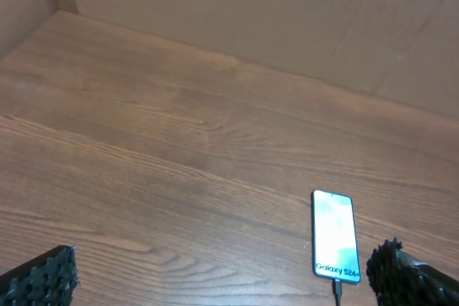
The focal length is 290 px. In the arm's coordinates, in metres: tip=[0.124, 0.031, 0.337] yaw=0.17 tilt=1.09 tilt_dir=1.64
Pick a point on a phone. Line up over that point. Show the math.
Phone: at (335, 248)
Going straight down, the gripper lands: below the picture
Gap right in the picture ≈ 0.266 m
Gap up in the picture ≈ 0.131 m
Picture right, in the arm's axes = (cos(yaw), sin(yaw)) = (cos(0.17), sin(0.17)) = (0.986, 0.169)
Picture up, in the arm's axes = (-sin(yaw), cos(yaw)) = (-0.169, 0.986)
Move = gap right · picture right + gap up · picture up = 0.266 · (0.986, 0.169) + 0.131 · (-0.169, 0.986) = (0.240, 0.174) m
New position = tip + move = (0.124, 0.031) + (0.240, 0.174) = (0.364, 0.205) m
Distance to move = √(0.240² + 0.174²) = 0.296 m
Lined up before moving (within 0.02 m)? 0.296 ≥ 0.02, so no
